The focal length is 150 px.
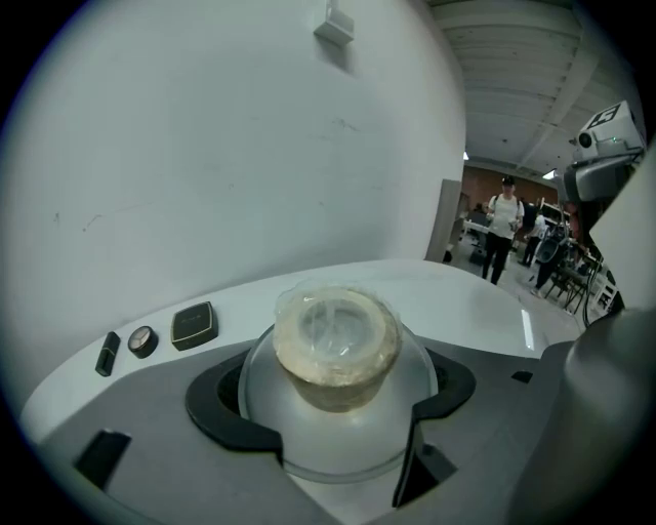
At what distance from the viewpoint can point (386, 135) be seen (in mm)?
387

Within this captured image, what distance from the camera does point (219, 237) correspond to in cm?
23.2

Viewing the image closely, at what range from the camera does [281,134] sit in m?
0.226

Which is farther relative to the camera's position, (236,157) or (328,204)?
(328,204)

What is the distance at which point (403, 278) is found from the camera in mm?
317

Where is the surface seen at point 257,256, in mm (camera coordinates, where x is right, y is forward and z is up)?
(-146, 293, 11)

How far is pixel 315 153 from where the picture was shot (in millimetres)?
282

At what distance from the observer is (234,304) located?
22.9 cm

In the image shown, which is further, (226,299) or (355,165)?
(355,165)

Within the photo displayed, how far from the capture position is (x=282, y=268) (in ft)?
1.110

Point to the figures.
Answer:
[502,231]

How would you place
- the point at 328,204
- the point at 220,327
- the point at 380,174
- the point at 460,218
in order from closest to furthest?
the point at 220,327
the point at 328,204
the point at 380,174
the point at 460,218

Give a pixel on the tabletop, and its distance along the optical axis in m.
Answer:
[461, 298], 0.251 m

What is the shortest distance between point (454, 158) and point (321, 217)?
1.459 m

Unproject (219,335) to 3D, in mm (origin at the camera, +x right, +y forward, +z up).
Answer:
(-151, 173, -100)

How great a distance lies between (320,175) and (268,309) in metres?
0.286

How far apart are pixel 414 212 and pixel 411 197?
0.338 feet

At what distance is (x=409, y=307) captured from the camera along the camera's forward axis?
24.0 centimetres

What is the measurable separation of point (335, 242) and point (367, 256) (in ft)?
0.588
